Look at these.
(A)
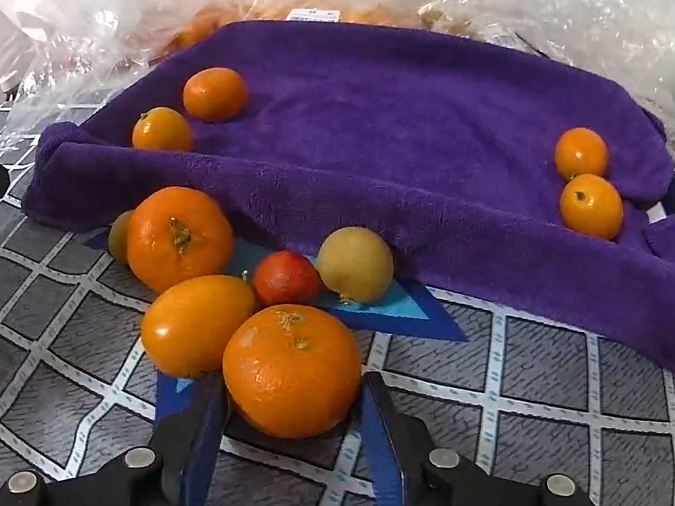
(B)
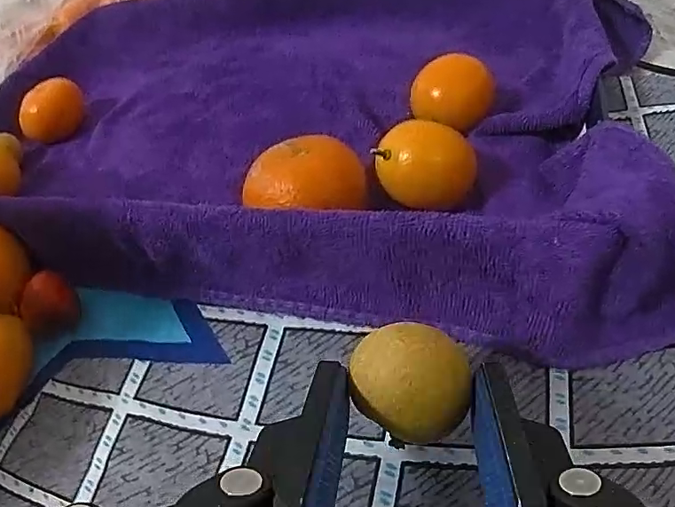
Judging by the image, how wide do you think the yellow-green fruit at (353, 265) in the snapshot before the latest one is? 1.1 in
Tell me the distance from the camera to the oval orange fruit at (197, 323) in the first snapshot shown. 4.8 in
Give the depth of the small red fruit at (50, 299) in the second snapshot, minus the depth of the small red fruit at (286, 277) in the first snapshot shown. 1.0 in
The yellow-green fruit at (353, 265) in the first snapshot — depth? 5.4 in
